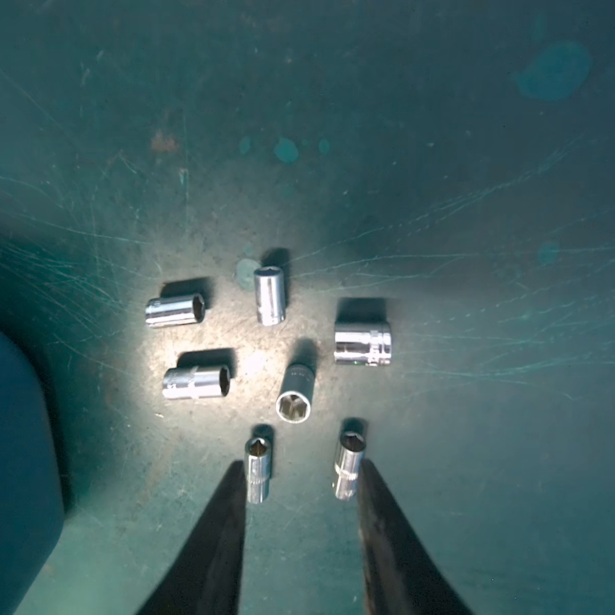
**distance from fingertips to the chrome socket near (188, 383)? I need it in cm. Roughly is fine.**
7

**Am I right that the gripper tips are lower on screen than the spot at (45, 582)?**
no

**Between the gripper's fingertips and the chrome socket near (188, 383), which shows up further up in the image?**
the chrome socket near (188, 383)

